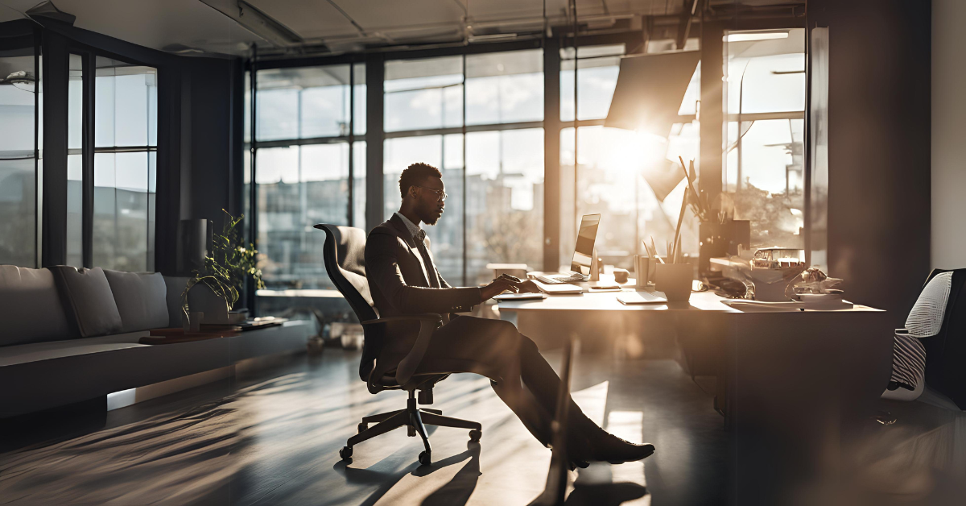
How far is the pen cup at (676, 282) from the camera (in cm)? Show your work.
Endpoints: (673, 263), (673, 302)
Actual size ≈ 17.6 cm
Size in the image = 302 − 263 = 39 px
Focal length ≈ 540 px
Distance from the camera = focal length × actual size / size in the image = 540 × 17.6 / 39 = 243.7 cm
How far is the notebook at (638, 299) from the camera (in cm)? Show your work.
Endpoints: (616, 298), (666, 297)
Actual size ≈ 22.7 cm
Size in the image = √((666 − 616)² + (298 − 297)²) = 50 px
Distance from the camera = focal length × actual size / size in the image = 540 × 22.7 / 50 = 245.2 cm
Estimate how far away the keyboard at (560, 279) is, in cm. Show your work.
Endpoints: (534, 278), (584, 278)
Actual size ≈ 31.9 cm
Size in the image = 584 − 534 = 50 px
Distance from the camera = focal length × actual size / size in the image = 540 × 31.9 / 50 = 344.5 cm
